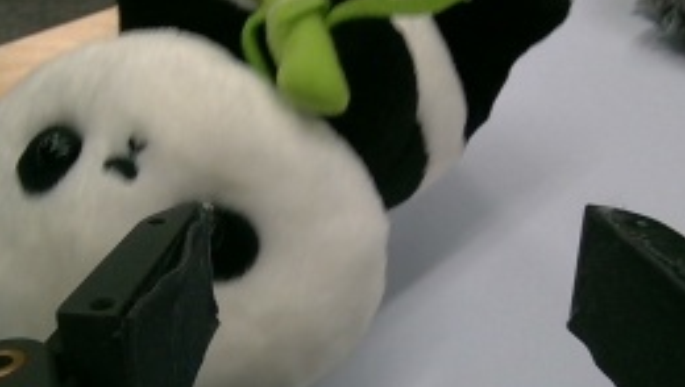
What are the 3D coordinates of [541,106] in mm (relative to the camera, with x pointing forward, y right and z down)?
(335, 116, -51)

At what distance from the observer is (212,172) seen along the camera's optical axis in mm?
150

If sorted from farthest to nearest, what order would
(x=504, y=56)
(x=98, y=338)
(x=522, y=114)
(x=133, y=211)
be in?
(x=522, y=114), (x=504, y=56), (x=133, y=211), (x=98, y=338)

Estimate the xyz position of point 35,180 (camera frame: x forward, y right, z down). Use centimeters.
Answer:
(15.5, -8.3, -0.3)

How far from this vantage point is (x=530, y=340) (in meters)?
0.243

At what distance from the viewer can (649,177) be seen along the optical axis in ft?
1.013

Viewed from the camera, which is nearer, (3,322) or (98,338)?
(98,338)

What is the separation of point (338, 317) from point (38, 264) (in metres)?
0.083

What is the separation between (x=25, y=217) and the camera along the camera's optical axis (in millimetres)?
153

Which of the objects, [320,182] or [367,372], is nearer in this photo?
[320,182]

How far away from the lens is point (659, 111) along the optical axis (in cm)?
34.3

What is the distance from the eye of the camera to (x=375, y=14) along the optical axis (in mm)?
168

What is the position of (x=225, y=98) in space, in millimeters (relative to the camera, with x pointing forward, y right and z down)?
(152, -31, -25)

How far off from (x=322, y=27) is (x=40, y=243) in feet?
0.320

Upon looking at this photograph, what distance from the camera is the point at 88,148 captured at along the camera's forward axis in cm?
15.3

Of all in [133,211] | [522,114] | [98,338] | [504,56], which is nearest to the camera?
[98,338]

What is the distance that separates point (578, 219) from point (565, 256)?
25 mm

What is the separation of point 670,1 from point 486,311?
0.260 m

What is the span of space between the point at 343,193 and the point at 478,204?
0.141 metres

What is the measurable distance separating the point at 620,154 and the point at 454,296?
0.141m

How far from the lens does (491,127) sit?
320 mm

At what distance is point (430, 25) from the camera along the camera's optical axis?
206 millimetres

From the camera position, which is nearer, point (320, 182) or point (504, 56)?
point (320, 182)
